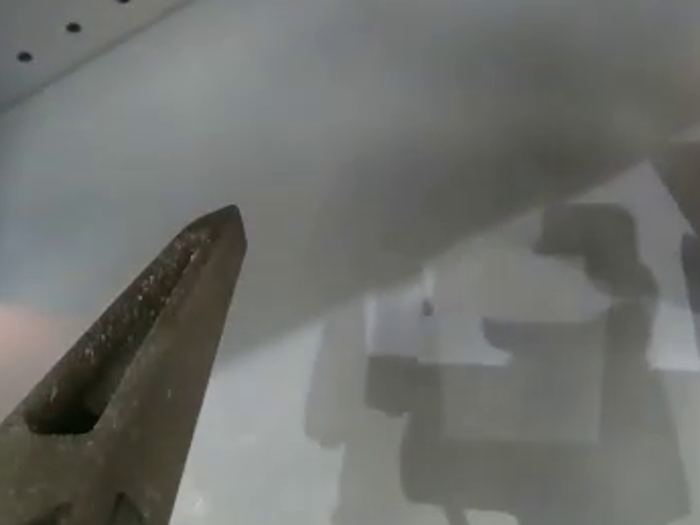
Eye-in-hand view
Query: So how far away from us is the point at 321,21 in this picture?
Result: Around 10.6 inches.
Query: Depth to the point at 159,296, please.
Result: Around 4.1 inches.
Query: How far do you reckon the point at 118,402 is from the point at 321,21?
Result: Around 8.4 inches.
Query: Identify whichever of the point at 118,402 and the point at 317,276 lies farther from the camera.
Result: The point at 317,276.
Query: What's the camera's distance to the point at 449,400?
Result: Around 7.9 inches.
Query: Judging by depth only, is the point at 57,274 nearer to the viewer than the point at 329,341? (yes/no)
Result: No.
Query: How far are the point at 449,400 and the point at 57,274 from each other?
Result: Around 6.4 inches.
